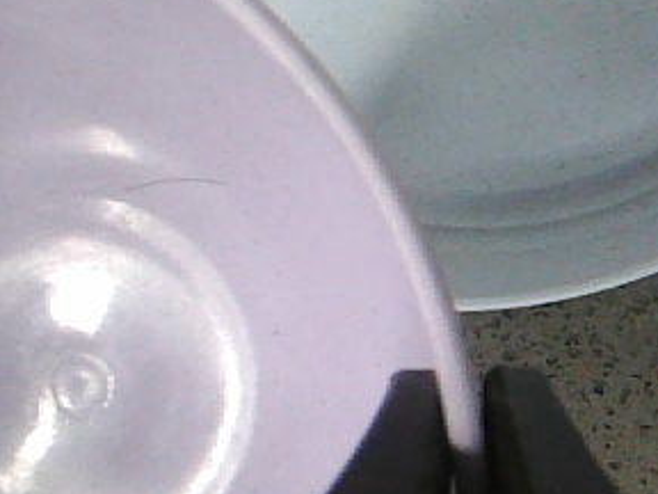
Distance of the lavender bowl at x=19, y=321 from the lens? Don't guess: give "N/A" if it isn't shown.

6.4 inches

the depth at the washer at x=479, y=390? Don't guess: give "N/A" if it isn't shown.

N/A

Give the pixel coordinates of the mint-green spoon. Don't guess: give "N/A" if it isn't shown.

N/A

